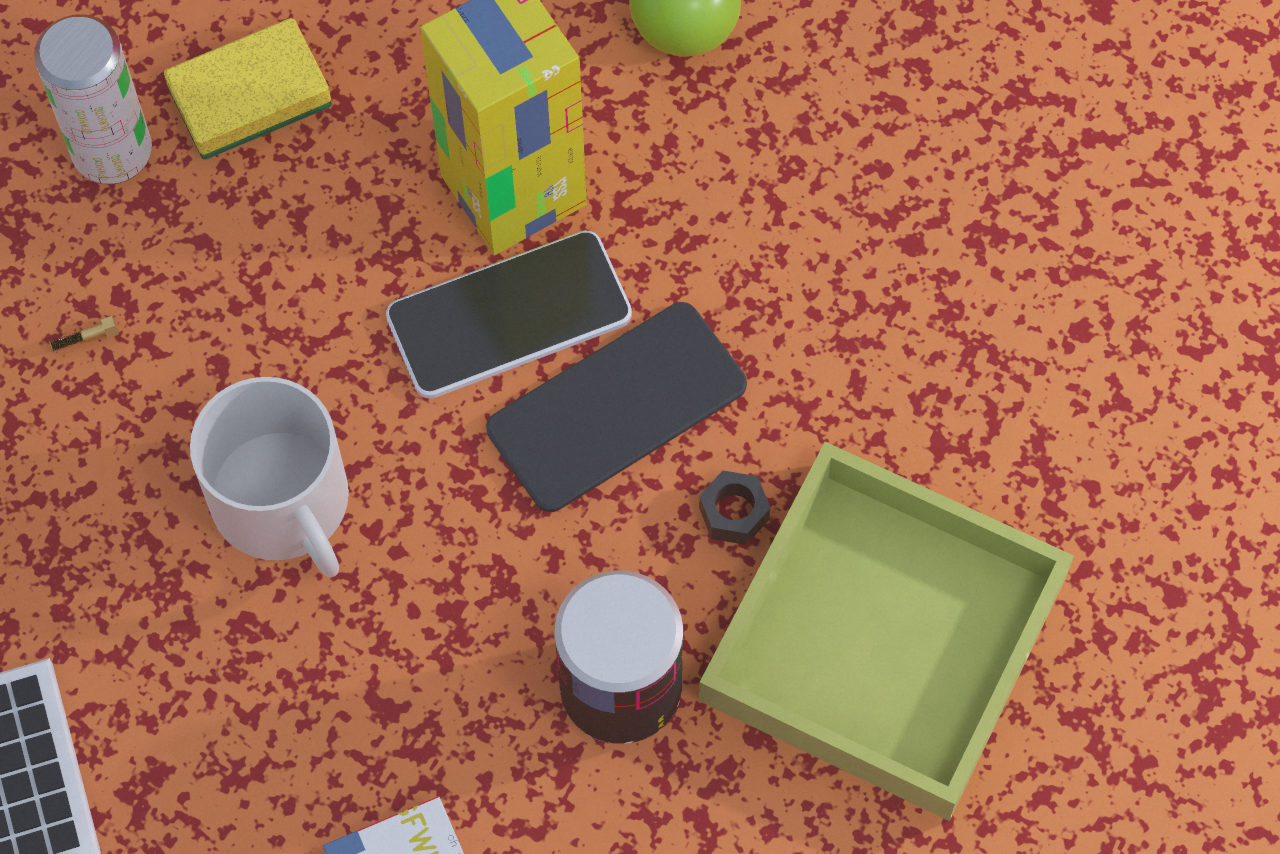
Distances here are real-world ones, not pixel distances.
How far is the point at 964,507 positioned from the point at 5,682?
0.591 metres

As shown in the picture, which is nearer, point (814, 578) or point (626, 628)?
point (626, 628)

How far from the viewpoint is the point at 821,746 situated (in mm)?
1805

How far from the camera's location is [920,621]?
1.859m

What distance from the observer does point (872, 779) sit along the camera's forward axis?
181.4 centimetres

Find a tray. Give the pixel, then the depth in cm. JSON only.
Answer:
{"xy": [885, 630], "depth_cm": 185.7}

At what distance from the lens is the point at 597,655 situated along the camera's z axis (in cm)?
173.9

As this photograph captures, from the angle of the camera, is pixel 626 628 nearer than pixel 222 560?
Yes

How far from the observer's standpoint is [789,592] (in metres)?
1.867

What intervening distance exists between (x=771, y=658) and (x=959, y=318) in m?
0.260

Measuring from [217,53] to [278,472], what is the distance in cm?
29.2

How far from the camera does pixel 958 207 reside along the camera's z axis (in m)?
1.972

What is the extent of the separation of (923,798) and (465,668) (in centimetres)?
28.9

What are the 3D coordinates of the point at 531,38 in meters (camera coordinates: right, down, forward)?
(-0.064, -0.230, 1.802)

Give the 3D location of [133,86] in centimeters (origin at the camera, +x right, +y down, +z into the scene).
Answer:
(-32.0, -21.5, 192.0)

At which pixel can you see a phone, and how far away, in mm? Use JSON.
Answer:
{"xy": [508, 314], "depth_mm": 1935}

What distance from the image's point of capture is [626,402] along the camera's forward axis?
1.911m

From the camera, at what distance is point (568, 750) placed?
6.010ft
